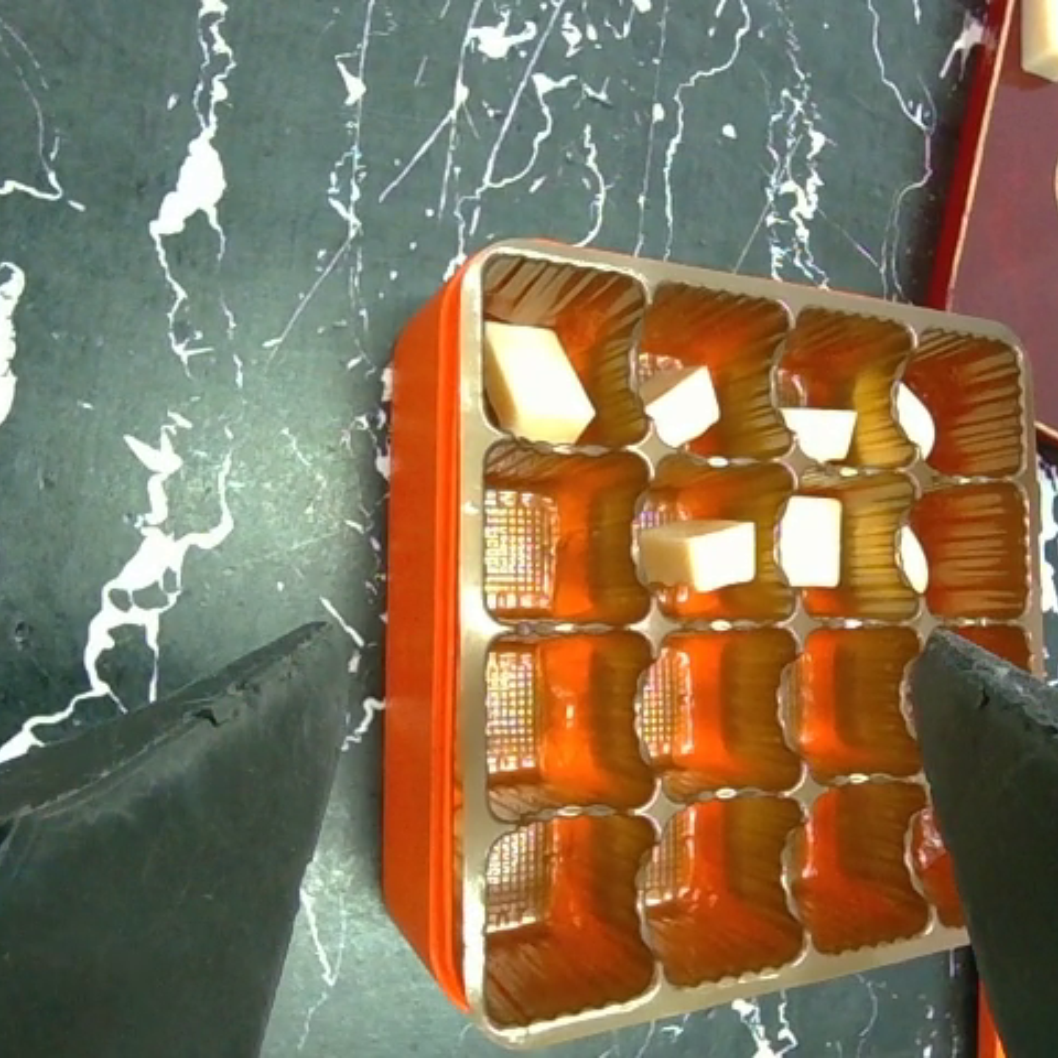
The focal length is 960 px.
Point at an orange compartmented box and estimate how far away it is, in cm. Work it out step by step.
Position in the image: (708, 783)
Endpoints: (706, 1004), (723, 274)
Size in the image = √((723 − 706)² + (1004 − 274)²) = 730 px
Actual size ≈ 17.8 cm
Depth = focal length × actual size ÷ size in the image = 960 × 17.8 ÷ 730 = 23.4 cm
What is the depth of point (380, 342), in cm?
26.3
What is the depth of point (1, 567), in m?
0.22
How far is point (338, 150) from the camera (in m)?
0.26
